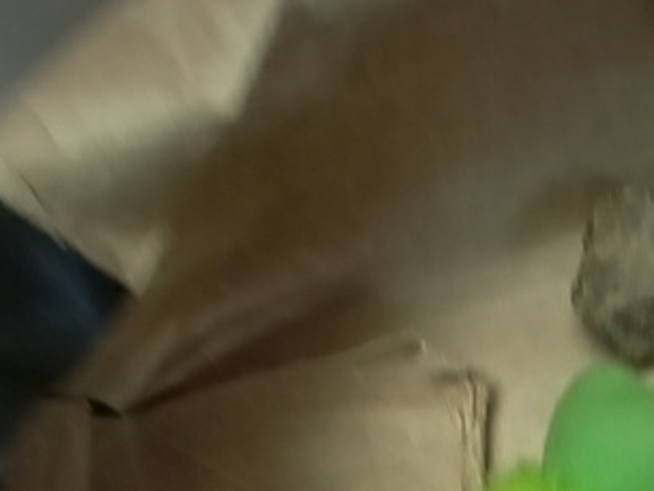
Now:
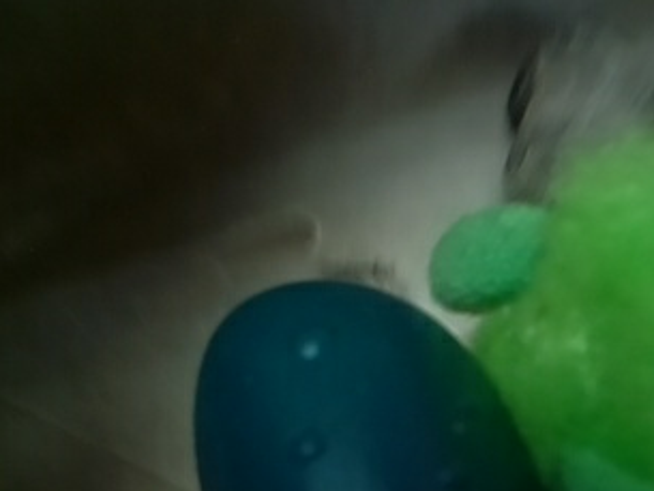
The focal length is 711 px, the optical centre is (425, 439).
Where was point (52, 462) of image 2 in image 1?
out of view
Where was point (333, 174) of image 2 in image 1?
[446, 302]
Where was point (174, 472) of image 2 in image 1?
out of view
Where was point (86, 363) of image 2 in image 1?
[258, 437]
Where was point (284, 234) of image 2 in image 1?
[401, 348]
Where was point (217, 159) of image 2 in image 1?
[361, 291]
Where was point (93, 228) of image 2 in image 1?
[270, 340]
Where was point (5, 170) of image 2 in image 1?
[213, 299]
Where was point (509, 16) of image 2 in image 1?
[583, 180]
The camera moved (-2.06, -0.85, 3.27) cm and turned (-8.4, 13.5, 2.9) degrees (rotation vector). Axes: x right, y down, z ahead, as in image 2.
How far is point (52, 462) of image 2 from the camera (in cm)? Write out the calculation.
In image 1: out of view, so can't triangulate
Estimated depth ≈ 13.6 cm
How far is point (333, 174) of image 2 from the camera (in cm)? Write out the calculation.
In image 1: (446, 302)
Lens distortion: small
With the camera's turn undone = (446, 302) rotated by (8.4, -13.5, -2.9) degrees = (263, 188)
Disparity in x = 263 − 333 = -70 px
Pixels from centre = 263 − 425 = -162 px
Depth = (focal length × move right − pixels from centre × move ahead) ÷ disparity = (711 × (-2.06) − (-162) × 3.27) ÷ (-70) = (-1464.66 − (-529.74)) ÷ (-70) = -934.92 ÷ (-70) = 13.4 cm
